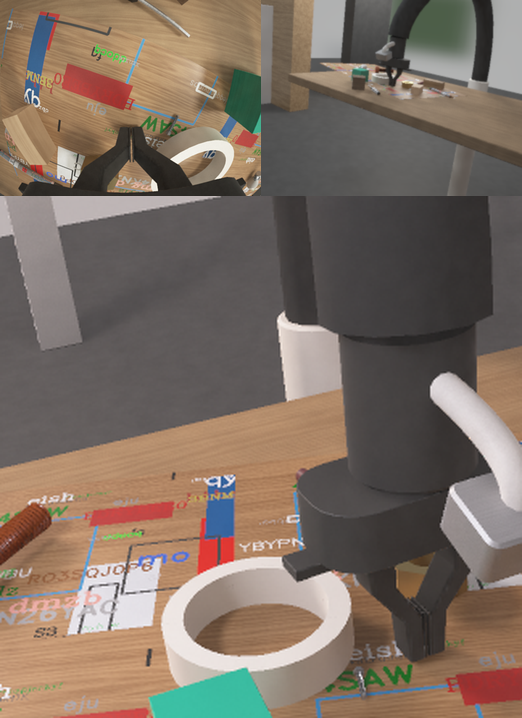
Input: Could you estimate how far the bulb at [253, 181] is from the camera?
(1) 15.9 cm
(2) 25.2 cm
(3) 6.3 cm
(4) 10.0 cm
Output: (1) 15.9 cm
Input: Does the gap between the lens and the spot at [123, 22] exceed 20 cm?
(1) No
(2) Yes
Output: (1) No
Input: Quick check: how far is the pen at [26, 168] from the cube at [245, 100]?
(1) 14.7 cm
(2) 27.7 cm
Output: (2) 27.7 cm
